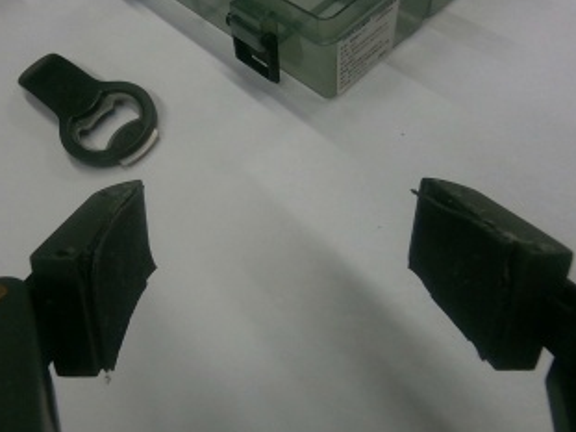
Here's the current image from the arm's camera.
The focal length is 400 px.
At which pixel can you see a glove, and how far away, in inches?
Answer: Not visible.
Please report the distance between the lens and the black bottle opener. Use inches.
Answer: 7.2
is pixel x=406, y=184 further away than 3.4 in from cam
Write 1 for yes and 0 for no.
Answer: 1
